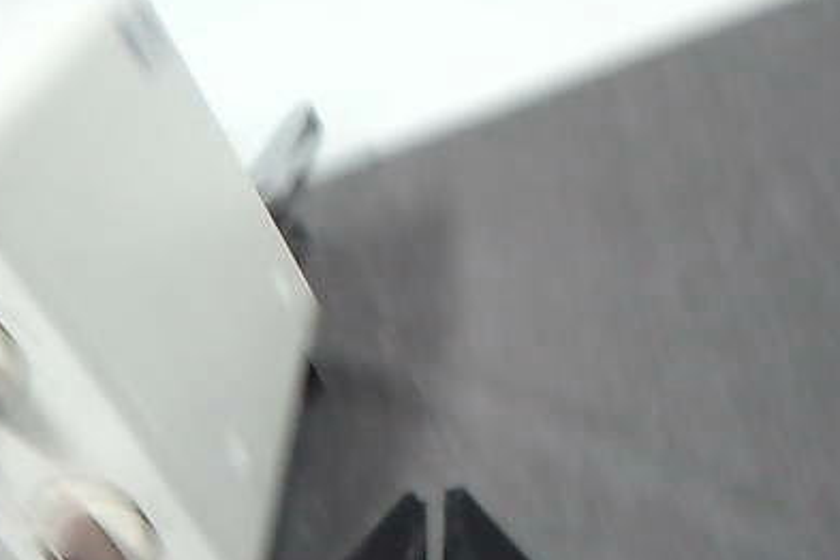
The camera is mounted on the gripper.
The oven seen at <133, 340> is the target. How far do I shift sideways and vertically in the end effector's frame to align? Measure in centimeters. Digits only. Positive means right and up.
-9.7, -5.7

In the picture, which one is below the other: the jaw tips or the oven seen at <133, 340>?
the jaw tips

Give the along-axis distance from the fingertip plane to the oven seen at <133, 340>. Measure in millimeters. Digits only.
183

